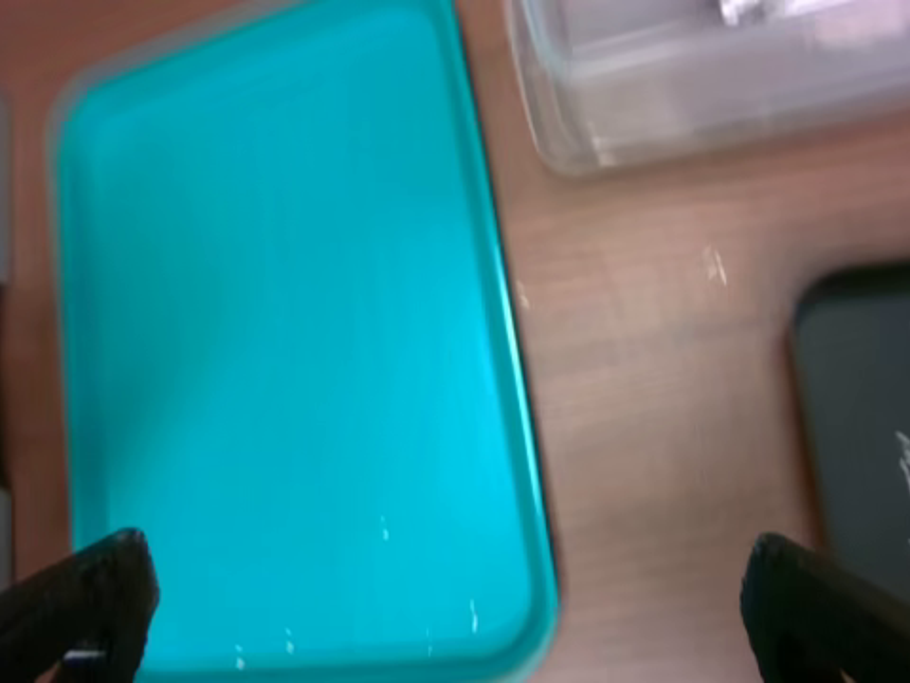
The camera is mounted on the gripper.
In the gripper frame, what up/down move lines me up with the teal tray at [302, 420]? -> down: 127 millimetres
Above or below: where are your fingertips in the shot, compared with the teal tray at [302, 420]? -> below
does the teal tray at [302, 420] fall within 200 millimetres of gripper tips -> no
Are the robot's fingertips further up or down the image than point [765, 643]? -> up
